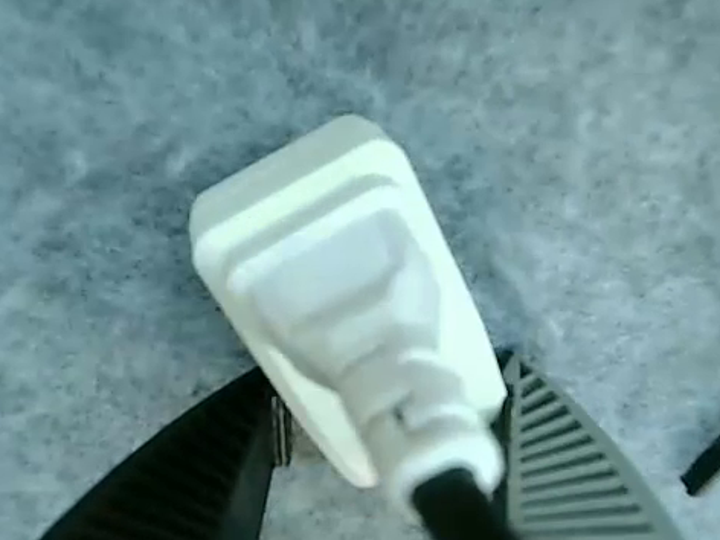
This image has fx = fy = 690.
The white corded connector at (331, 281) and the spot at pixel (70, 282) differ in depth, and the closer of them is the white corded connector at (331, 281).
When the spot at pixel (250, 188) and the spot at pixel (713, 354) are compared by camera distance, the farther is the spot at pixel (713, 354).
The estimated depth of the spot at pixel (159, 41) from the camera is 9.5 cm.
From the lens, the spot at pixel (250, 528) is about 10.3 cm away.
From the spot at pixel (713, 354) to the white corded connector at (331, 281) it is 7.1 cm.
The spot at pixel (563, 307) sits 11.4 cm from the camera.
